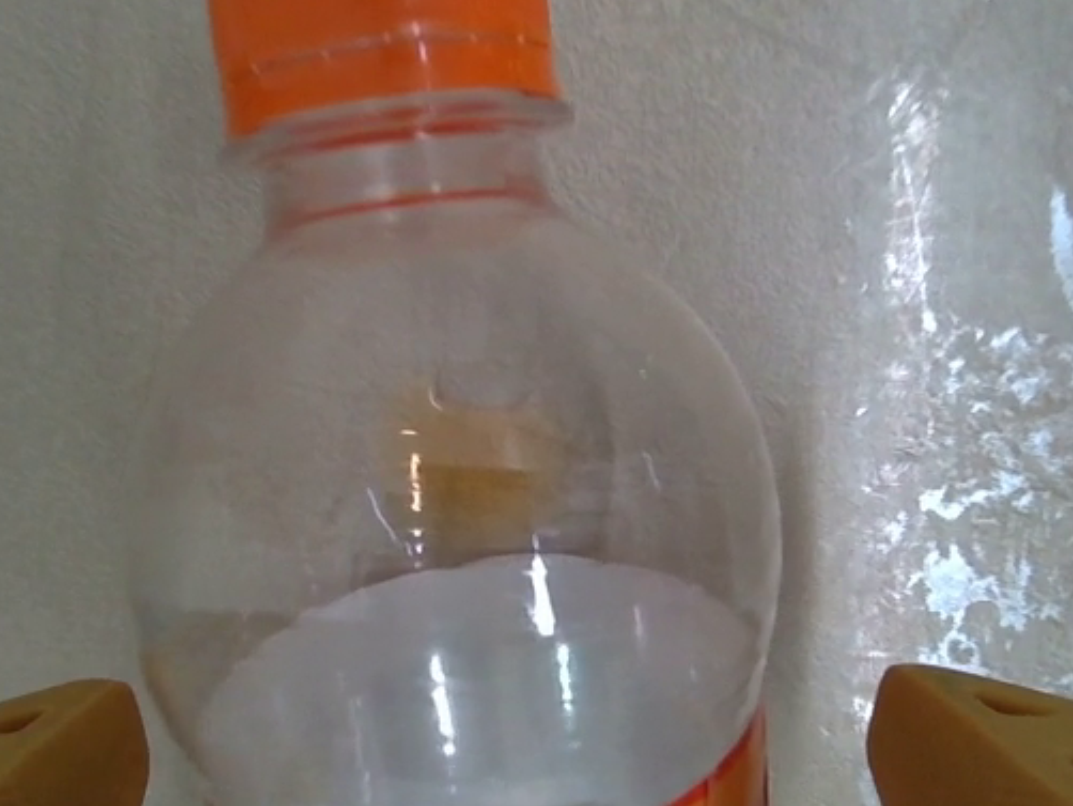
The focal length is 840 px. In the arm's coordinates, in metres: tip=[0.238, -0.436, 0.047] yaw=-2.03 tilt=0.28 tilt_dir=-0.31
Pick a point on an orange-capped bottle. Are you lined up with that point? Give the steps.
Orange-capped bottle: at (546, 734)
Spot straight below the gripper: (498, 707)
Gap right in the picture ≈ 0.005 m
Gap up in the picture ≈ 0.012 m (as if seen from straight overhead; perspective puts the point's pixel below the landing spot)
Picture right, in the arm's axes = (cos(yaw), sin(yaw)) = (cos(-2.03), sin(-2.03)) = (-0.443, -0.896)
Picture up, in the arm's axes = (-sin(yaw), cos(yaw)) = (0.896, -0.443)
Move = gap right × picture right + gap up × picture up = 0.005 × (-0.443, -0.896) + 0.012 × (0.896, -0.443) = (0.009, -0.010) m
New position = tip + move = (0.238, -0.436) + (0.009, -0.010) = (0.247, -0.446) m
Length of the move = √(0.009² + (-0.010)²) = 0.013 m
Lined up (within 0.02 m)? 0.013 < 0.02, so yes
